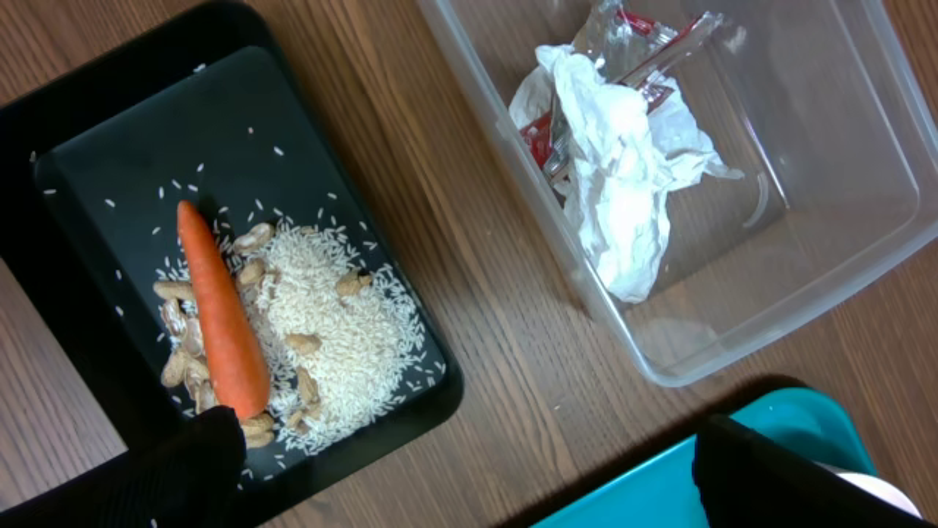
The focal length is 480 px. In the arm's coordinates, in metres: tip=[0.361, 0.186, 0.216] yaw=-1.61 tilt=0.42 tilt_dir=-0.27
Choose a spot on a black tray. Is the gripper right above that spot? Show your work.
Black tray: at (144, 116)
Spot straight below the gripper: (436, 302)
Gap right in the picture ≈ -0.182 m
Gap up in the picture ≈ 0.116 m
Picture right, in the arm's axes = (cos(yaw), sin(yaw)) = (cos(-1.61), sin(-1.61)) = (-0.039, -0.999)
Picture up, in the arm's axes = (-sin(yaw), cos(yaw)) = (0.999, -0.039)
Move = gap right · picture right + gap up · picture up = -0.182 · (-0.039, -0.999) + 0.116 · (0.999, -0.039) = (0.123, 0.177) m
Goal = tip + move = (0.361, 0.186) + (0.123, 0.177) = (0.484, 0.363) m
Length of the move = √(0.123² + 0.177²) = 0.216 m
Lined up (within 0.02 m)? 0.216 ≥ 0.02, so no
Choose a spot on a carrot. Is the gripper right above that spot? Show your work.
Carrot: at (239, 374)
Spot straight below the gripper: (436, 302)
Gap right in the picture ≈ -0.118 m
Gap up in the picture ≈ -0.040 m
Picture right, in the arm's axes = (cos(yaw), sin(yaw)) = (cos(-1.61), sin(-1.61)) = (-0.039, -0.999)
Picture up, in the arm's axes = (-sin(yaw), cos(yaw)) = (0.999, -0.039)
Move = gap right · picture right + gap up · picture up = -0.118 · (-0.039, -0.999) + (-0.040) · (0.999, -0.039) = (-0.035, 0.119) m
Goal = tip + move = (0.361, 0.186) + (-0.035, 0.119) = (0.326, 0.305) m
Length of the move = √((-0.035)² + 0.119²) = 0.124 m
Lined up (within 0.02 m)? 0.124 ≥ 0.02, so no
